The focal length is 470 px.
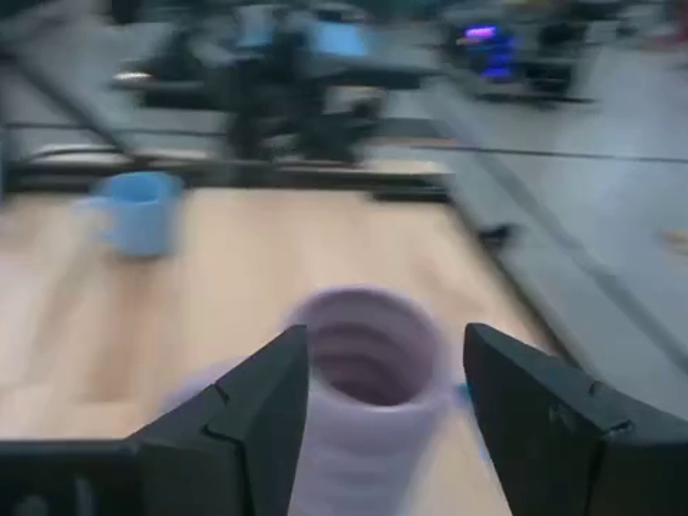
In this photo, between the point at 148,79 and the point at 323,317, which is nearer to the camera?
the point at 323,317

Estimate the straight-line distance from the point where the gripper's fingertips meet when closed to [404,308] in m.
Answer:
0.128

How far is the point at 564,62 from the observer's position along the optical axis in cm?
459.8

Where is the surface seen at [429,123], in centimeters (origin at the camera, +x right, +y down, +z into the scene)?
(71.8, -113.1, 393.7)

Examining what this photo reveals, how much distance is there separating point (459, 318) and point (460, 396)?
0.132 meters

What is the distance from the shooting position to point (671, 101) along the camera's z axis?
5167mm

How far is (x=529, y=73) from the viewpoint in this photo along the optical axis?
15.395ft

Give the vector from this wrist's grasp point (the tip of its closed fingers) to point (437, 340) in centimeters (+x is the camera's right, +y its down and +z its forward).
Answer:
(3.5, 2.1, 11.4)

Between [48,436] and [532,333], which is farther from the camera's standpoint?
[532,333]

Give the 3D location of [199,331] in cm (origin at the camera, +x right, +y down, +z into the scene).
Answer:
(-16.8, 8.6, 53.9)

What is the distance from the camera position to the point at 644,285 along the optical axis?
242.2cm

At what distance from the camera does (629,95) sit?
201.13 inches

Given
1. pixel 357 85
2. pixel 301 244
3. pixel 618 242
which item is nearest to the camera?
pixel 301 244

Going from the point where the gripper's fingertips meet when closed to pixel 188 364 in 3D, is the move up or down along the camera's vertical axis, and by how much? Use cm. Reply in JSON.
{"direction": "down", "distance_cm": 9.6}

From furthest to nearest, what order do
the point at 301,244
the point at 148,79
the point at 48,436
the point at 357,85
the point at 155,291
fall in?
1. the point at 357,85
2. the point at 148,79
3. the point at 301,244
4. the point at 155,291
5. the point at 48,436

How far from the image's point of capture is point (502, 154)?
11.919 feet

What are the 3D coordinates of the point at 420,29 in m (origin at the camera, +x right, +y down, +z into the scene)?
(0.856, -2.560, 5.205)

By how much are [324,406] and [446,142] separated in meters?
3.710

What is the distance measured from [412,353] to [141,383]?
1.138ft

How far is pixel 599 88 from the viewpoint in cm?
509.8

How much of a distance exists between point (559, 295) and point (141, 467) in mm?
2483

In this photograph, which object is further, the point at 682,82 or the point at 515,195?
the point at 682,82

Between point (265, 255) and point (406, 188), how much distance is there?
0.345 metres

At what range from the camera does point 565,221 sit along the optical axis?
9.424ft

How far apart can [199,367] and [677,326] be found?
2419 millimetres

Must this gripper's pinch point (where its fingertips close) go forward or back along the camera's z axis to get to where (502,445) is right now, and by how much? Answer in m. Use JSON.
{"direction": "back", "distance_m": 0.022}

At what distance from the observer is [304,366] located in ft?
0.300
